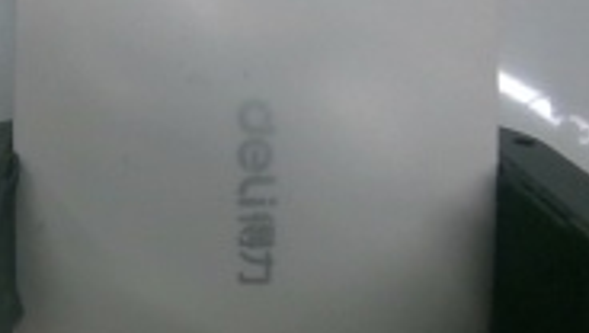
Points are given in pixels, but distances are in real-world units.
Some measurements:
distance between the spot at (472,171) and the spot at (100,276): 47 millimetres
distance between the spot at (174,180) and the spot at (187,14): 20 millimetres
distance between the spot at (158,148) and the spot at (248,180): 11 millimetres
